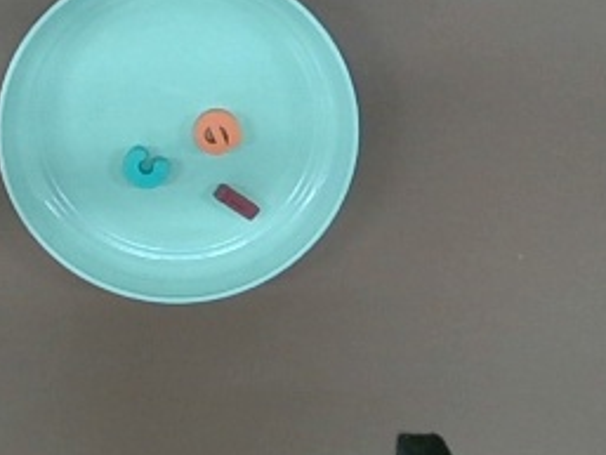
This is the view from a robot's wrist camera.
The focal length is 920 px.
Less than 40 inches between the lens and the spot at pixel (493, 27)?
yes
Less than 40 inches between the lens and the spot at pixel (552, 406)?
yes
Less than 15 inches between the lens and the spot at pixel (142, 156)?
no
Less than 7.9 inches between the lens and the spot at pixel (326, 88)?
no
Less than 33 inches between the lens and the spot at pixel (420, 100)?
yes
